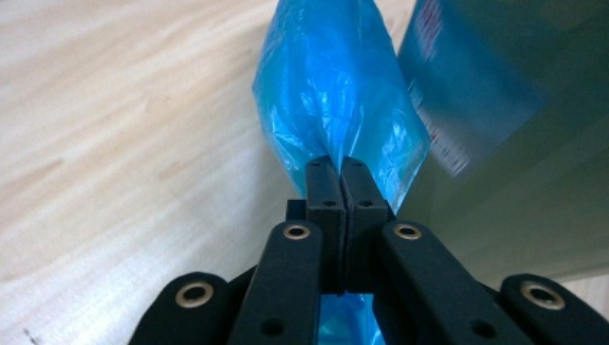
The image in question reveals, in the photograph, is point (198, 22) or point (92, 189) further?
point (198, 22)

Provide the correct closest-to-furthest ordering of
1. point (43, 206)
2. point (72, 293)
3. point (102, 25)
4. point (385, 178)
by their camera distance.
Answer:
1. point (385, 178)
2. point (72, 293)
3. point (43, 206)
4. point (102, 25)

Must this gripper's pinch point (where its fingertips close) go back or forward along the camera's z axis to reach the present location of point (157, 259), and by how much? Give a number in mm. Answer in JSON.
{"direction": "forward", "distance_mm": 64}

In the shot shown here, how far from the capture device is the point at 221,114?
0.241m

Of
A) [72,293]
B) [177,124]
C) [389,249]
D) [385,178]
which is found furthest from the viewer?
[177,124]

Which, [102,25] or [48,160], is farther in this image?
[102,25]

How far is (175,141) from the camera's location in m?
0.221

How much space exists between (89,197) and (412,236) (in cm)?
19.6

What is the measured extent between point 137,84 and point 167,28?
0.079 metres

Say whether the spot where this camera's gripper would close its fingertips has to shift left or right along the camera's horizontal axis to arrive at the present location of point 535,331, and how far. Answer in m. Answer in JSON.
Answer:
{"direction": "right", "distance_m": 0.027}

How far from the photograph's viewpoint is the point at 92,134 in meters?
0.215

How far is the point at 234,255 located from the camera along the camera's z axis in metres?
0.184

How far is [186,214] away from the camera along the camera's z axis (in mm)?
193

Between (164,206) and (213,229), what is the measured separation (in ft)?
0.114

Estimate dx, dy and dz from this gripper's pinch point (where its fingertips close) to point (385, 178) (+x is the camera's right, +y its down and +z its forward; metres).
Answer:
(0.022, -0.004, 0.009)

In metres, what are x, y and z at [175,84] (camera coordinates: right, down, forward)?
(-0.103, -0.072, 0.252)

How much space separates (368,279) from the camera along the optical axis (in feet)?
0.273

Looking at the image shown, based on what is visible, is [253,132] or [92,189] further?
[253,132]

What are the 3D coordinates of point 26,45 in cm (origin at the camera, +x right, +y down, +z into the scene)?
(-22.5, -10.3, 25.2)

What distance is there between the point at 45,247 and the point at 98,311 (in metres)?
0.049

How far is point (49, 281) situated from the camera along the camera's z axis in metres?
0.162

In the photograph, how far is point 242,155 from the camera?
223 millimetres

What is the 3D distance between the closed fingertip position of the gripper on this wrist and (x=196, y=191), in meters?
0.121

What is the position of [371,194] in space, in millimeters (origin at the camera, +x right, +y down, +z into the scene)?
(19, 6, 85)

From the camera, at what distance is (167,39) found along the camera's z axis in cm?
28.1

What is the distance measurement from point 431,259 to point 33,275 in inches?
7.83
